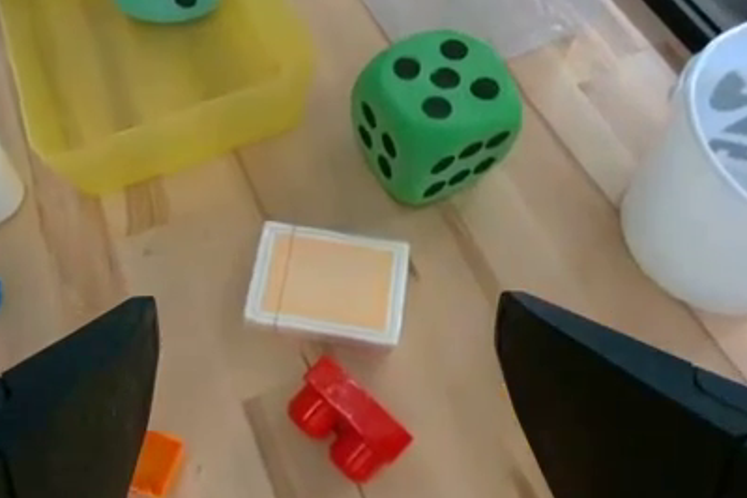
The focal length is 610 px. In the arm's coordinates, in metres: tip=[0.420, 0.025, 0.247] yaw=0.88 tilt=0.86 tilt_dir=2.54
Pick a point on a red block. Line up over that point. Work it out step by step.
Red block: at (347, 416)
Going straight down, the gripper lands at: (348, 476)
Gap right in the picture ~ 0.000 m
Gap up in the picture ~ 0.028 m
Picture right, in the arm's axes = (cos(yaw), sin(yaw)) = (cos(0.88), sin(0.88)) = (0.637, 0.771)
Picture up, in the arm's axes = (-sin(yaw), cos(yaw)) = (-0.771, 0.637)
Move = gap right * picture right + gap up * picture up = 0.000 * (0.637, 0.771) + 0.028 * (-0.771, 0.637) = (-0.022, 0.018) m
Target = tip + move = (0.420, 0.025) + (-0.022, 0.018) = (0.398, 0.043) m
Length of the move = sqrt((-0.022)**2 + 0.018**2) = 0.028 m
Lined up before moving (within 0.02 m)? 0.028 >= 0.02, so no
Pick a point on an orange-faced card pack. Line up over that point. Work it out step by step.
Orange-faced card pack: at (326, 283)
Going straight down, the gripper lands at: (348, 476)
Gap right in the picture ~ -0.008 m
Gap up in the picture ~ 0.107 m
Picture right, in the arm's axes = (cos(yaw), sin(yaw)) = (cos(0.88), sin(0.88)) = (0.637, 0.771)
Picture up, in the arm's axes = (-sin(yaw), cos(yaw)) = (-0.771, 0.637)
Move = gap right * picture right + gap up * picture up = -0.008 * (0.637, 0.771) + 0.107 * (-0.771, 0.637) = (-0.088, 0.062) m
Target = tip + move = (0.420, 0.025) + (-0.088, 0.062) = (0.332, 0.087) m
Length of the move = sqrt((-0.088)**2 + 0.062**2) = 0.108 m
Lined up before moving (within 0.02 m)? 0.108 >= 0.02, so no
